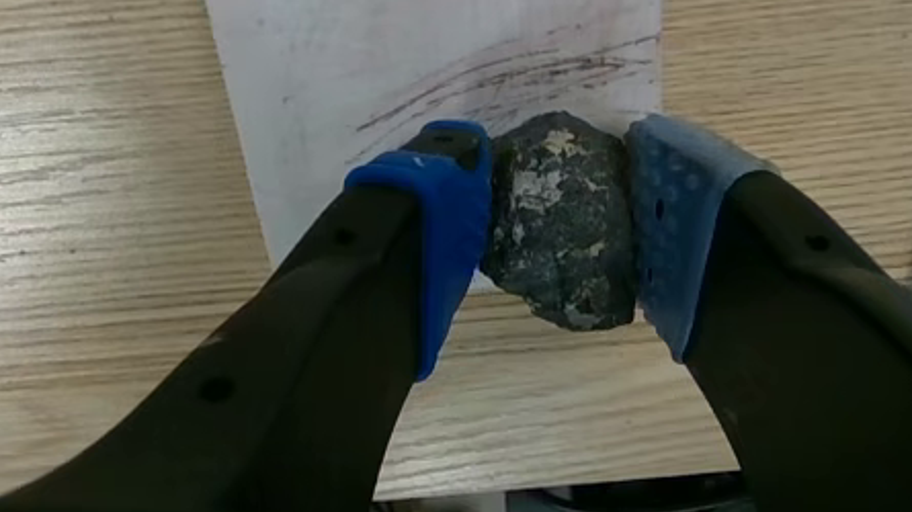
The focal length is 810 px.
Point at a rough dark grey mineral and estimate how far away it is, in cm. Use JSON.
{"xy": [560, 234], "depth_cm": 12.3}
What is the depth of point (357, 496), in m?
0.10
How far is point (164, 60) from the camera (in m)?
0.12
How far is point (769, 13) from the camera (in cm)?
11.9
